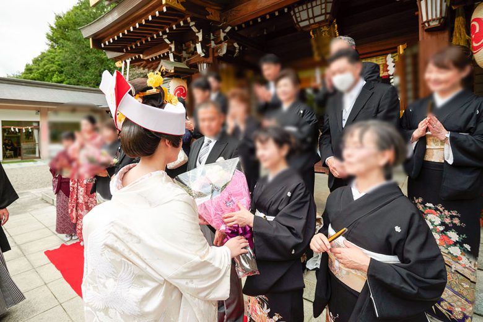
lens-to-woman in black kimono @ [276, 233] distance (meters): 1.52
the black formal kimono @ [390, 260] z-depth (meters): 1.26
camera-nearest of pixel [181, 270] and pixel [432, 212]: pixel [181, 270]
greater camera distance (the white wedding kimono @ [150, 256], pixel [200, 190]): pixel [200, 190]
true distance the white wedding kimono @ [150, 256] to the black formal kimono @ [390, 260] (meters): 1.09
